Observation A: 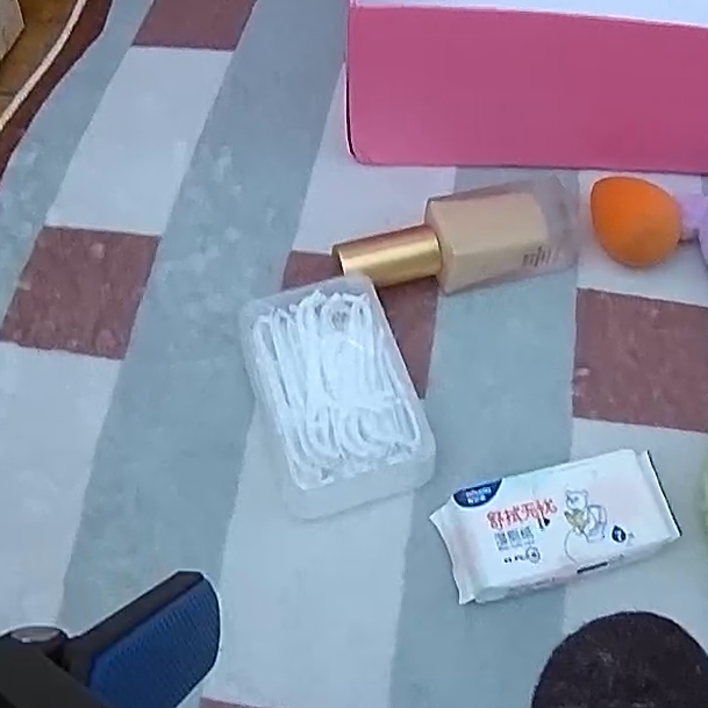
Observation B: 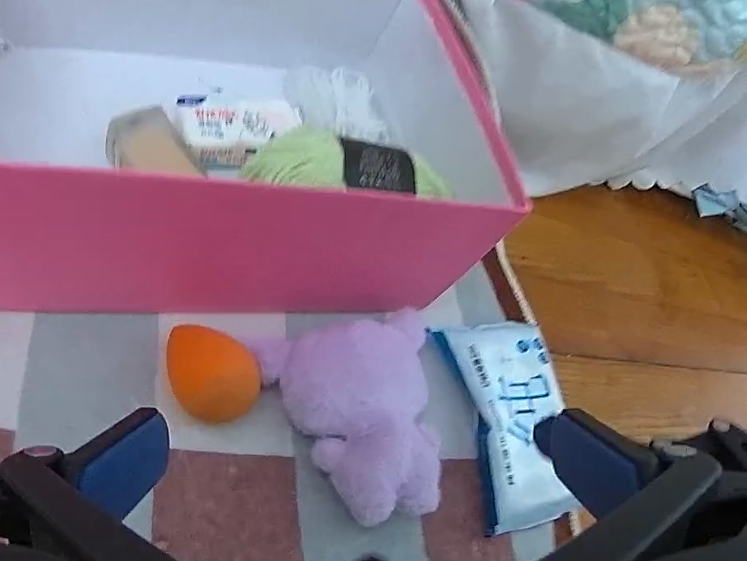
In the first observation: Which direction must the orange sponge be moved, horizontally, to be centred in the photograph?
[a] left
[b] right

a

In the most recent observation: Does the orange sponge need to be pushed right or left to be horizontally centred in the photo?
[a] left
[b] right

b

